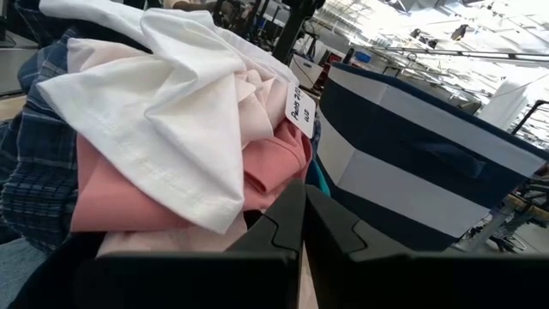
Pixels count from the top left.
Query: In the wrist view, how should the gripper be shifted to sit in line with the light grey-blue garment near (21, 257) (inches)?
Result: 8.4 inches to the left, 3.9 inches down
Query: If we only count the gripper's forward direction, how far is the light grey-blue garment near (21, 257) from the fingertips (inches)?
Result: approx. 3.2 inches
